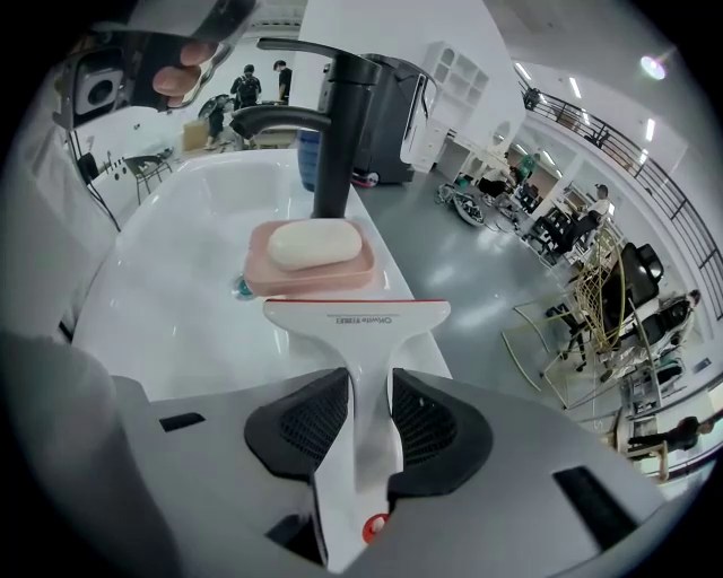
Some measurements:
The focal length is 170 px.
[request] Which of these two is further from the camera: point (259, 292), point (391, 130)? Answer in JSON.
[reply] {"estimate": "point (391, 130)"}
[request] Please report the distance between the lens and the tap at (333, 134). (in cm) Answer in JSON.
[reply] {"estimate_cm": 12.1}
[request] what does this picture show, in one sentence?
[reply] a fisheye view of a gripper holding a white tool with a red edge beside a white sink, with a busy workspace in the background.
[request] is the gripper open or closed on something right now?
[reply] closed on a tool handle
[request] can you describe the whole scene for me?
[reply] a gripper is holding a white squeegee-like tool with a red edge over a white basin, next to a black faucet and a white bar of soap on a pink dish. behind it is a big room with a grey floor, where people, chairs and a wheelchair-like frame are scattered around. an upper level with a dark railing runs along the right side.
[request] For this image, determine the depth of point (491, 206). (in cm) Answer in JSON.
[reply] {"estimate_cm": 217.0}
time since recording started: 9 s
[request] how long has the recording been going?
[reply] 9 seconds
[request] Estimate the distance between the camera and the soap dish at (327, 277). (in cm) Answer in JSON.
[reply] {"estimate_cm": 14.6}
